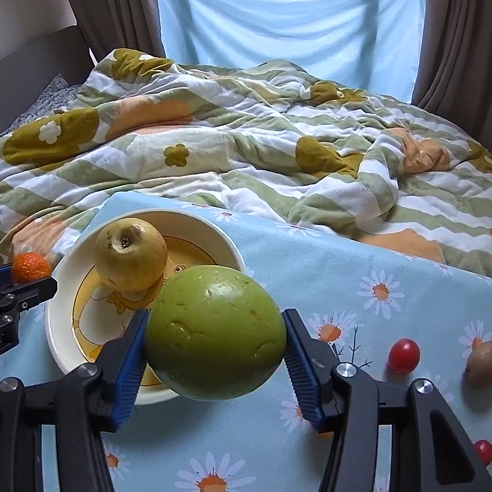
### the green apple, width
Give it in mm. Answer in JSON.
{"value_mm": 50}

